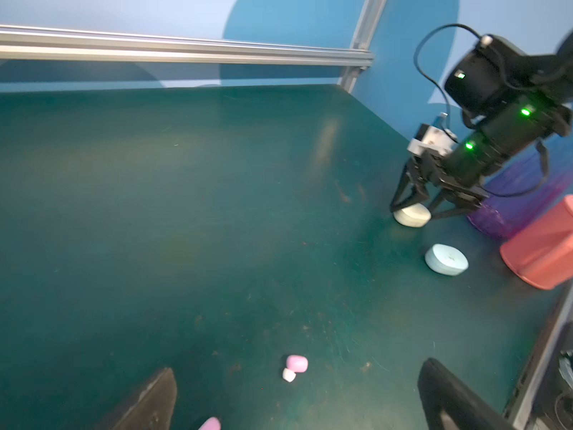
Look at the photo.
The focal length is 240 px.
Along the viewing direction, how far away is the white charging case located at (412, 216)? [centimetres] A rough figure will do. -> ~41 centimeters
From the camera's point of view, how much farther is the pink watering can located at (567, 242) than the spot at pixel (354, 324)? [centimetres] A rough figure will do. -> ~6 centimeters
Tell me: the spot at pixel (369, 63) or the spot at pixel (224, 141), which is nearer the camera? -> The spot at pixel (224, 141)
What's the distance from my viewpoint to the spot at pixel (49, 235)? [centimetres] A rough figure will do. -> ~27 centimeters
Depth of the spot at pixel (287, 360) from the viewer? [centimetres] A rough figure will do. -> ~24 centimeters
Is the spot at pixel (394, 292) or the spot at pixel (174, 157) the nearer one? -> The spot at pixel (394, 292)
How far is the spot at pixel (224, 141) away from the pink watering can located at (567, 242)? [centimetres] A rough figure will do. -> ~56 centimeters
